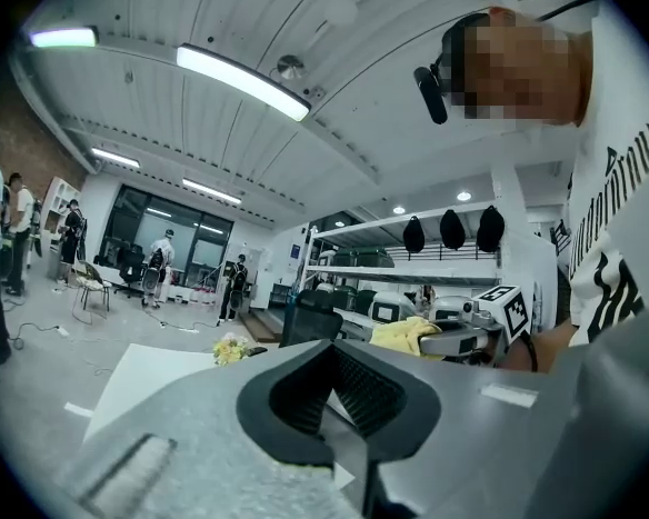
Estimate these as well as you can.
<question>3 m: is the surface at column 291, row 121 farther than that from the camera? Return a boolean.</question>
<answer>False</answer>
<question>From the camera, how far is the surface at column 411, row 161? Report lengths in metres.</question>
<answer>1.783 m.</answer>
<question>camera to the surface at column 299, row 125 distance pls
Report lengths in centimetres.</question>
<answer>141.1 cm.</answer>
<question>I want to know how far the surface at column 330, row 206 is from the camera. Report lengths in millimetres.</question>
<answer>3333 mm.</answer>
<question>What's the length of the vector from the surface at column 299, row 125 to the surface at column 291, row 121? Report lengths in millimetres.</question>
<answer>85 mm.</answer>
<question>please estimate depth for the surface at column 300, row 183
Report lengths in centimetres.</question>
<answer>287.2 cm.</answer>
